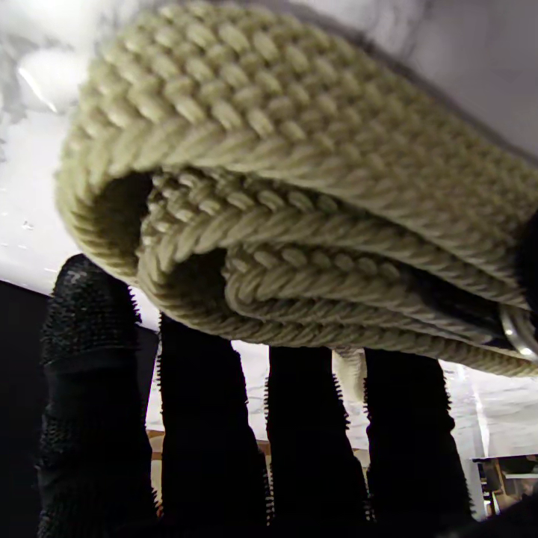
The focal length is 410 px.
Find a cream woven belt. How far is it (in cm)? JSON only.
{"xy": [285, 193], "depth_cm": 6.6}
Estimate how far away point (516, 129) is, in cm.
9.4
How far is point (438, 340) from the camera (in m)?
0.10
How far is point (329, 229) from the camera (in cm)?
6.8
